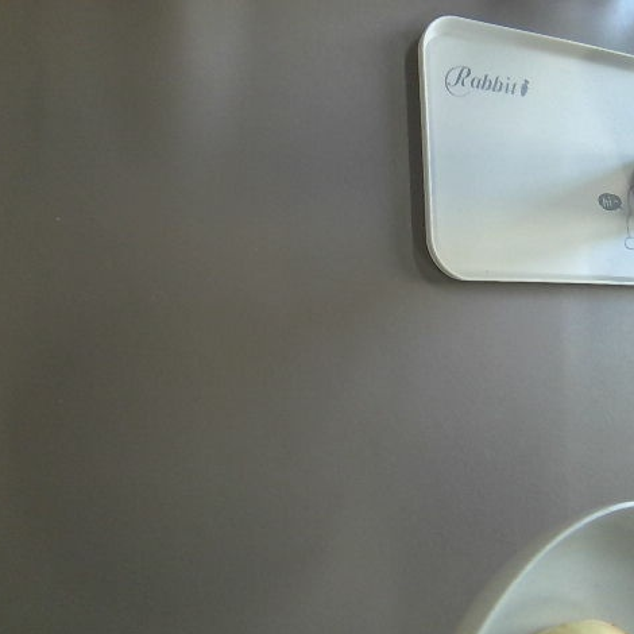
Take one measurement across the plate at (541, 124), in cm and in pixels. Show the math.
True size: about 22.2 cm
Opposite edges: (557, 281), (565, 41)
Size in pixels = sqrt((565 - 557)^2 + (281 - 41)^2) = 240 px
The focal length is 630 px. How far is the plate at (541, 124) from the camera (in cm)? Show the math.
Depth = focal length * true size / size in pixels = 630 * 22.2 / 240 = 58.3 cm
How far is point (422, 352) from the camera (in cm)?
48.4
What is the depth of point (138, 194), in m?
0.415
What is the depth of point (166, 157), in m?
0.425
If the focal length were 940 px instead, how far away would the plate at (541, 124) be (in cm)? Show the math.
Depth = focal length * true size / size in pixels = 940 * 22.2 / 240 = 87.0 cm
